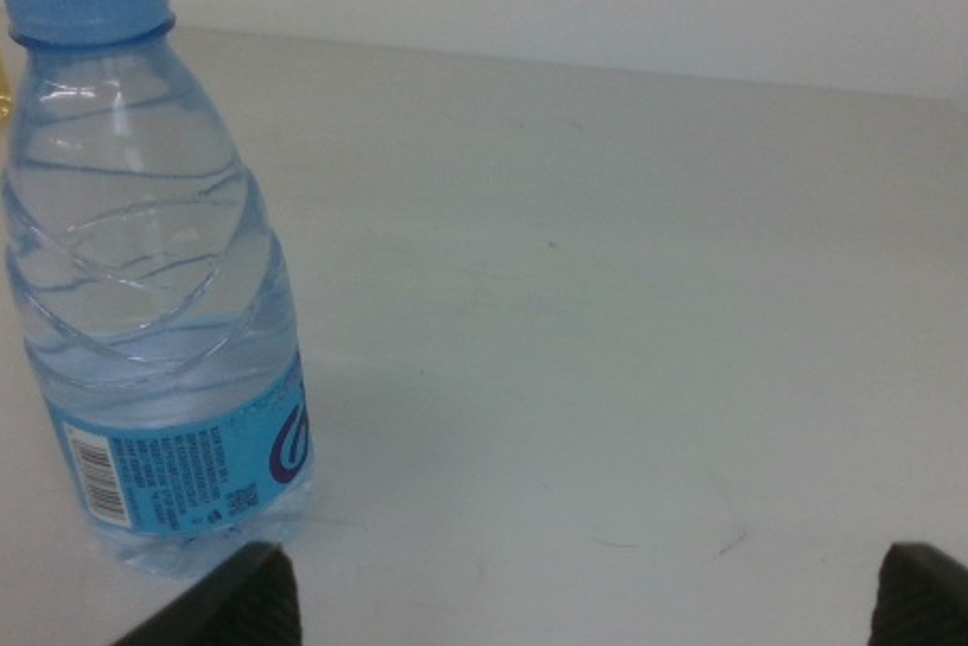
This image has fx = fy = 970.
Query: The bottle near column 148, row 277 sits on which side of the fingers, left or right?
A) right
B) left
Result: B
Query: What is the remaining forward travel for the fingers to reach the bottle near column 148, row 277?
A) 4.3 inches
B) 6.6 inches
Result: A
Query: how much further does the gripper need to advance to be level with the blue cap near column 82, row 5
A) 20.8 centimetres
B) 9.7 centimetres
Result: B
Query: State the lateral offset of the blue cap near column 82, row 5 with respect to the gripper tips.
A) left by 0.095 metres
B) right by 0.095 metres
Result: A
